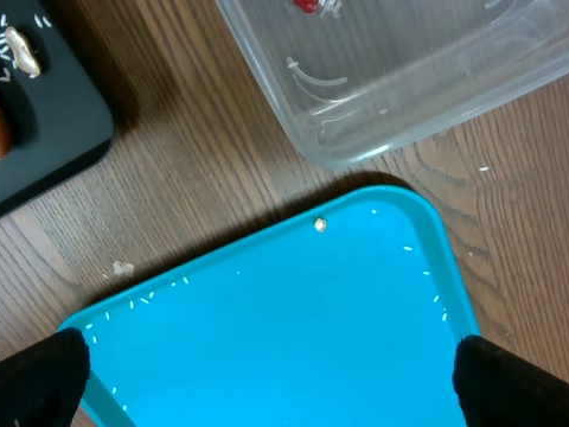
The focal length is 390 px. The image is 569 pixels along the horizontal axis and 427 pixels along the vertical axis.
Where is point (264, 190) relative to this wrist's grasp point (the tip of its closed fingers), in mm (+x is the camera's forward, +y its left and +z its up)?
(169, 10, 50)

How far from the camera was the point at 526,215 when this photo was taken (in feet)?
0.929

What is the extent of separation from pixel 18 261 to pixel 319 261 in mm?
217

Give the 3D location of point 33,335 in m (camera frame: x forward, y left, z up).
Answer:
(0.289, 0.193, -0.094)

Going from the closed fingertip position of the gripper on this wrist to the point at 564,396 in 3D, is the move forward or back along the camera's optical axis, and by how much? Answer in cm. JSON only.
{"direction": "back", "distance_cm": 3.0}

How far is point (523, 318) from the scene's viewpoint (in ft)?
1.023

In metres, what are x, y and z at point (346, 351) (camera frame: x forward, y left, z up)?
(0.307, -0.049, -0.110)

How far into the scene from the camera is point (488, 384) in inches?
3.25

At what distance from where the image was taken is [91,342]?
0.954 feet

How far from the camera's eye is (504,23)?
0.778 feet

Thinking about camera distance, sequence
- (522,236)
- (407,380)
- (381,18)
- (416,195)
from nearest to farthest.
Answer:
(381,18) → (416,195) → (522,236) → (407,380)

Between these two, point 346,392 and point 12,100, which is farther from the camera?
point 346,392

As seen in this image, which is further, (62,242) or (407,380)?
(407,380)

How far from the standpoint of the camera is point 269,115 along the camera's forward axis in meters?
0.248

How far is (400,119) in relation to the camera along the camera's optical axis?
9.75 inches

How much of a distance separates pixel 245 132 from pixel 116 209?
0.104m

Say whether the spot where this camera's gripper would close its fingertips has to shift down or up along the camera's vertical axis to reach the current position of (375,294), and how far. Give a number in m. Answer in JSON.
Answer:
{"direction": "down", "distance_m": 0.027}

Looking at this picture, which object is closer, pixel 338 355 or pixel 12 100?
pixel 12 100

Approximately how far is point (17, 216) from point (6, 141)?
5.7cm

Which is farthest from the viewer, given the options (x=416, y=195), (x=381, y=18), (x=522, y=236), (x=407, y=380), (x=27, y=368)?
(x=407, y=380)

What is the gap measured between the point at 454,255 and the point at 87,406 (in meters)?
0.308

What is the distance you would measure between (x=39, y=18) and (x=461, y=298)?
0.330m

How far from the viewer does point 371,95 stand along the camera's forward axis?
24.5 centimetres

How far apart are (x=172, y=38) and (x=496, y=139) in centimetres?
22.1

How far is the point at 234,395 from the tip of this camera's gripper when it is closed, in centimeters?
25.0

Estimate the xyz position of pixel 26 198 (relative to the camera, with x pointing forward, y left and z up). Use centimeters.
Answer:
(25.0, 17.2, 1.0)

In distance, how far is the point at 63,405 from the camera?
84 millimetres
